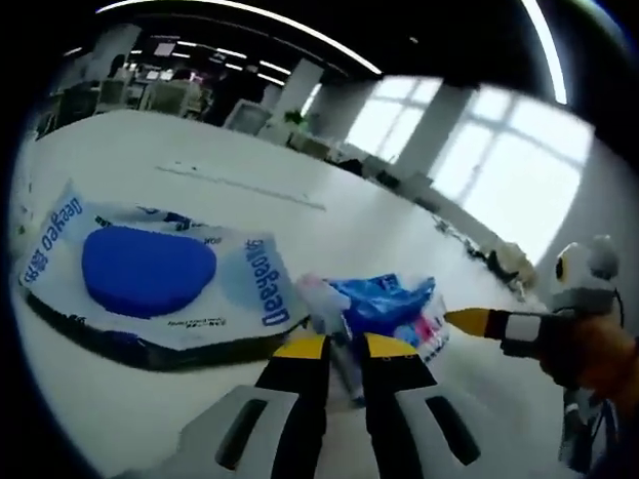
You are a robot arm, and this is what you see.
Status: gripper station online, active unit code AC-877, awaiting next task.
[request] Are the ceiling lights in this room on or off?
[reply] Switched on
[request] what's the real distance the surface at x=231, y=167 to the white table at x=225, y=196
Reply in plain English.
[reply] Between the surface at x=231, y=167 and the white table at x=225, y=196, the distance is 13.3 cm.
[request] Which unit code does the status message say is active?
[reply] The active unit code is AC-877.
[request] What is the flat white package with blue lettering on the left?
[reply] It looks like a soft pack of wipes with a blue lid.
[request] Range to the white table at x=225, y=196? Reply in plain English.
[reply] The z-distance from the camera to the white table at x=225, y=196 is 26.2 cm.
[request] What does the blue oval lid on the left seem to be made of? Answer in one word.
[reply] Plastic
